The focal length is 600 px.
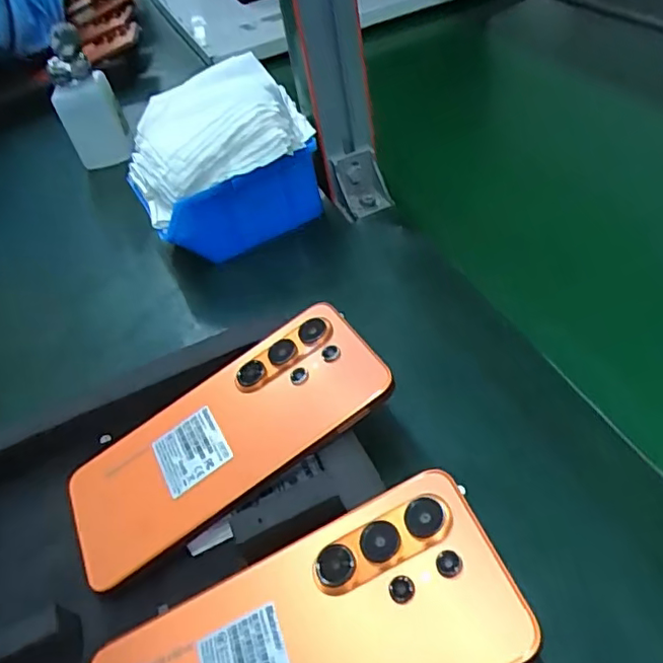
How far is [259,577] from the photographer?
244mm

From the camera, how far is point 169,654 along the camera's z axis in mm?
238

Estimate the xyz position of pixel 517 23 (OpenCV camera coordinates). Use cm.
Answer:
(29.4, -48.6, 94.6)

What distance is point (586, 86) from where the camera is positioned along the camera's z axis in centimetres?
84.2

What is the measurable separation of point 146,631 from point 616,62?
0.885 m

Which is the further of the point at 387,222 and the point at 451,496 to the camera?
the point at 387,222

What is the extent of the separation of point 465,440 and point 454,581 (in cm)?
10.5

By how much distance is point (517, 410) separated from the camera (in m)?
0.321

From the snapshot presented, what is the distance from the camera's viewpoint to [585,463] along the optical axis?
0.294m

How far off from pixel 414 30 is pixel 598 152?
33.2 cm

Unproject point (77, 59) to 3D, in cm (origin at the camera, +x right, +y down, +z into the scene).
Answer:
(-25.4, -27.2, 59.9)

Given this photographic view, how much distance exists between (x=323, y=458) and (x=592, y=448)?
135 mm

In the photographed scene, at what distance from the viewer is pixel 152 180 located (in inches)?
16.76

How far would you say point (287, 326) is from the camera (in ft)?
1.074

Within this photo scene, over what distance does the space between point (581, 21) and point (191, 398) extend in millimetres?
988

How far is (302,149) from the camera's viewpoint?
0.430 metres

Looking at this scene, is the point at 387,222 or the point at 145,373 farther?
the point at 387,222

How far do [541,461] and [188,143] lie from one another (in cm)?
30.9

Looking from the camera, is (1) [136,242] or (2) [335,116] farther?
(2) [335,116]

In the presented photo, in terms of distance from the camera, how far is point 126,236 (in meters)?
0.561

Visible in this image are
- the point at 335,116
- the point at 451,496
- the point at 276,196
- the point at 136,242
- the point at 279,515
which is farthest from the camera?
the point at 335,116

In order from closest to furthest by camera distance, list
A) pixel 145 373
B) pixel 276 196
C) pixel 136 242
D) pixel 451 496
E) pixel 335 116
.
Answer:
1. pixel 451 496
2. pixel 145 373
3. pixel 276 196
4. pixel 136 242
5. pixel 335 116

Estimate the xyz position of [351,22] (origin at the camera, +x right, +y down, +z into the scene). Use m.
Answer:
(0.019, -0.298, 0.579)
